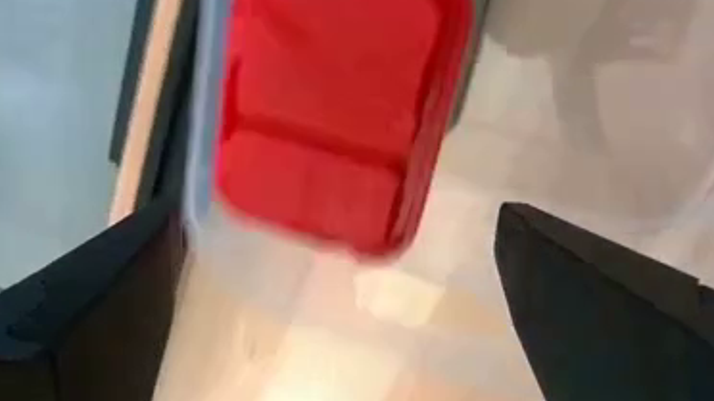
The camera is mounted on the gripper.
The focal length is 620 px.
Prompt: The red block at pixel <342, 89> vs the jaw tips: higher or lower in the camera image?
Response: In the camera image, the red block at pixel <342, 89> appears higher than the jaw tips.

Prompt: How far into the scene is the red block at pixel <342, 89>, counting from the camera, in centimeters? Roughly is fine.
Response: The red block at pixel <342, 89> sits about 12cm away.

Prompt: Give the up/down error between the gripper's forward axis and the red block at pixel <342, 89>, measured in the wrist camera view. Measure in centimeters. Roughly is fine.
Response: I'd say 2cm up.

